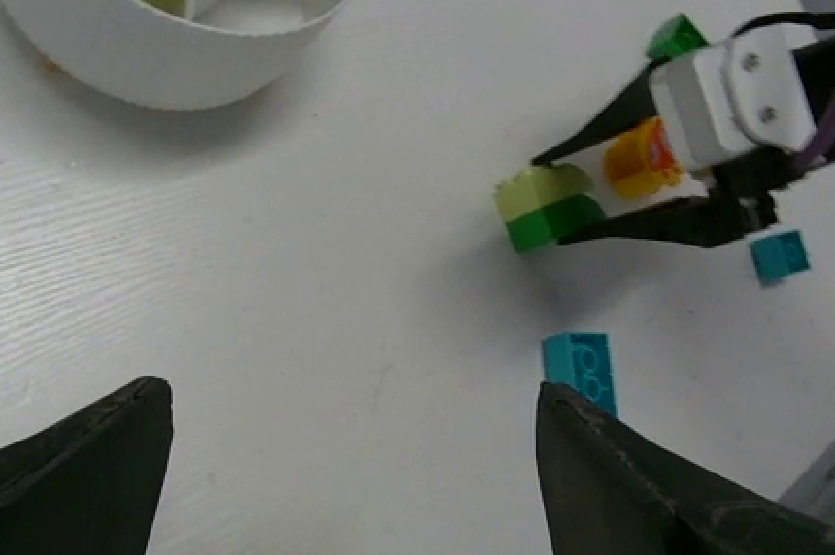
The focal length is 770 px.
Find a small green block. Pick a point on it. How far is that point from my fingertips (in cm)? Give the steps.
Where the fingertips would meet: at (350, 396), depth ≈ 14.9 cm
Small green block: at (684, 32), depth ≈ 53.4 cm
Ahead = object depth - fingertip depth = 53.4 - 14.9 = 38.5 cm
Right of the fingertips ≈ 22.2 cm
Down from the fingertips ≈ -21.3 cm
Total distance = √(ahead² + right² + down²) = √(38.5² + 22.2² + (-21.3)²) = 49.3 cm
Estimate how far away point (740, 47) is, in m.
0.271
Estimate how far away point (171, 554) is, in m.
0.318
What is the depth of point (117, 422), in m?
0.121
